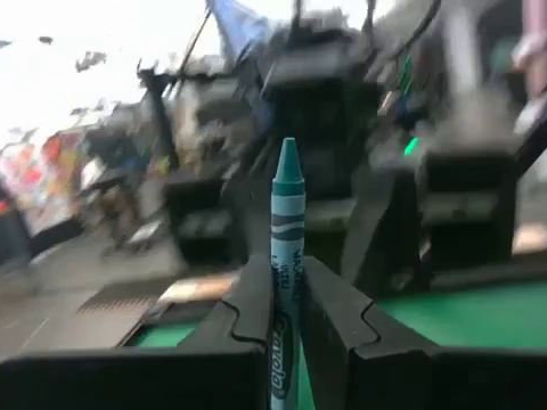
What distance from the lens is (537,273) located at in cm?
53.5

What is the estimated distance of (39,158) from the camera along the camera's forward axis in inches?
162.12

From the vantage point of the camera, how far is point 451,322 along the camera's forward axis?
1.634ft

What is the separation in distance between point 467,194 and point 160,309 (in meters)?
0.681

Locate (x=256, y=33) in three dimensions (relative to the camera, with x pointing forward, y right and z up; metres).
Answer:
(1.030, -0.048, 0.478)

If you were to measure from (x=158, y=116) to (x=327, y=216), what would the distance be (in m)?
0.939

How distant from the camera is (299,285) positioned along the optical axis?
0.297ft

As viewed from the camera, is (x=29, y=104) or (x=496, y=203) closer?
(x=496, y=203)

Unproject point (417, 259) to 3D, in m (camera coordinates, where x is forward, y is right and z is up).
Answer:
(0.196, 0.075, -0.028)

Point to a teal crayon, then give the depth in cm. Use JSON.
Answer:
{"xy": [286, 211], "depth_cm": 9.2}

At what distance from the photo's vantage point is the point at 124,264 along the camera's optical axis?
12.980 feet

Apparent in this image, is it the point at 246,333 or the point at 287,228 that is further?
the point at 287,228

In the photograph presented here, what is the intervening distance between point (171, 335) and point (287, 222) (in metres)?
0.632

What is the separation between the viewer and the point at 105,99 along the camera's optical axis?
13.695 feet

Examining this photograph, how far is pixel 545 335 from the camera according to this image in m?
0.439

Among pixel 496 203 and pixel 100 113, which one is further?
pixel 100 113

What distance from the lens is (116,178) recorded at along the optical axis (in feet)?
13.419
